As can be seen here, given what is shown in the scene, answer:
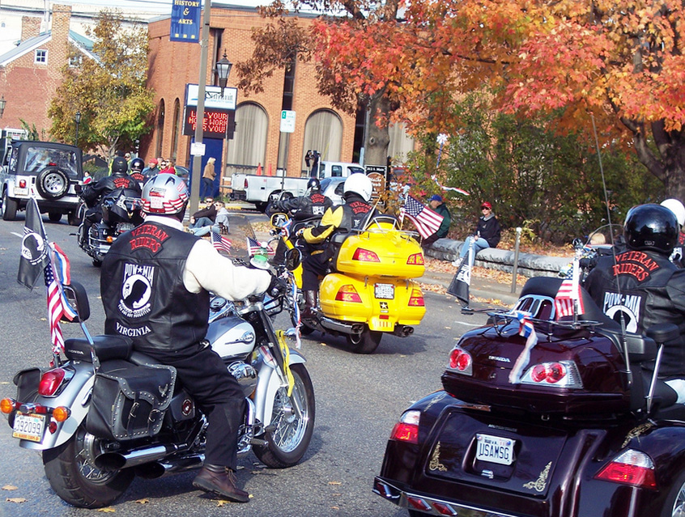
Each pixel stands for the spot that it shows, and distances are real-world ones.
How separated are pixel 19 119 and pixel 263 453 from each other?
68.1m

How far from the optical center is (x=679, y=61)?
575 inches

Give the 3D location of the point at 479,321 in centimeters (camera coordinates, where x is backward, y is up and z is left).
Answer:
(-1347, -92, -199)

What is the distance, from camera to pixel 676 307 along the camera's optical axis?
497 centimetres

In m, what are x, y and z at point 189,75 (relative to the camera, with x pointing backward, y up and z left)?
(-52.25, 10.29, 8.58)

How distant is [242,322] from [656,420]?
243 cm

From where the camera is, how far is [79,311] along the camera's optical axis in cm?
501

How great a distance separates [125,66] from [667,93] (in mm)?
45906

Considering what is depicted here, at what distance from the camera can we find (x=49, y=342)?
958cm

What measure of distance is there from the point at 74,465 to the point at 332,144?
161 feet

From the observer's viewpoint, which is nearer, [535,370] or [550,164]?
[535,370]

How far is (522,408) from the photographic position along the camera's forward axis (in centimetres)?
428

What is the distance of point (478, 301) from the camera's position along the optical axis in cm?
1627

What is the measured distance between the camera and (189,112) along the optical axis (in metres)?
39.4

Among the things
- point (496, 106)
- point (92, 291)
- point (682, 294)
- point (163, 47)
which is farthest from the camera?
point (163, 47)

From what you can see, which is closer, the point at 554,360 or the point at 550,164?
the point at 554,360

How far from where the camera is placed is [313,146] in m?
52.8

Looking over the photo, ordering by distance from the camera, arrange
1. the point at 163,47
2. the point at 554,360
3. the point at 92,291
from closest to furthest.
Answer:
the point at 554,360 < the point at 92,291 < the point at 163,47

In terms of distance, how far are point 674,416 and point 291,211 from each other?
7.46 metres

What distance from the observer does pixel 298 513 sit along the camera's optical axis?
205 inches

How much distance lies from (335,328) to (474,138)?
41.8ft

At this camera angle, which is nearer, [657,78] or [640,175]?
[657,78]

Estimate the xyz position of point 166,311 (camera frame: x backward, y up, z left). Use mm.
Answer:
(-4953, -285, 939)
